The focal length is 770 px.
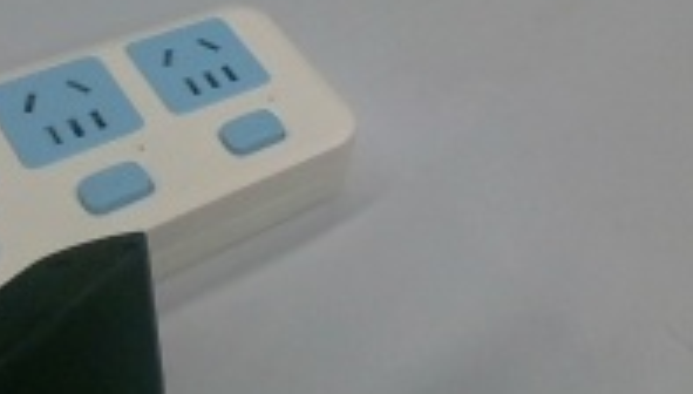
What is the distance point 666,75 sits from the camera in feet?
1.046

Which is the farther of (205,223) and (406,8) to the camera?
(406,8)

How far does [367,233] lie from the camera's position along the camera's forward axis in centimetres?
25.3

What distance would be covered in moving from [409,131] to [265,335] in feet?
0.318

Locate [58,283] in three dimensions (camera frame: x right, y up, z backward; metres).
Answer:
(-0.029, -0.009, -0.081)

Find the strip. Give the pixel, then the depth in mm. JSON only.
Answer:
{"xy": [19, 181], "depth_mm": 214}

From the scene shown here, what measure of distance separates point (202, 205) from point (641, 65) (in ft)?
0.678

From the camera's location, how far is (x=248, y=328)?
0.751ft

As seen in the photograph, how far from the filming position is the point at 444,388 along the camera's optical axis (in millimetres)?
223

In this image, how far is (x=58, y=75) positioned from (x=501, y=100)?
6.20 inches

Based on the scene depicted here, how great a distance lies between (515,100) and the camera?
0.981 ft

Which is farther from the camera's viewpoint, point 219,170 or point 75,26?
point 75,26

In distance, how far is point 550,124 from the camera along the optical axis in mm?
293

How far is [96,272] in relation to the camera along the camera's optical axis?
0.083 metres

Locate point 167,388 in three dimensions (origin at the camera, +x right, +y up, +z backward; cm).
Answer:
(-4.8, -5.3, -21.6)

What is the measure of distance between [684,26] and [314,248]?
0.704 ft

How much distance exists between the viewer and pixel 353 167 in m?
0.269

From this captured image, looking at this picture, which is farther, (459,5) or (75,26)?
(459,5)
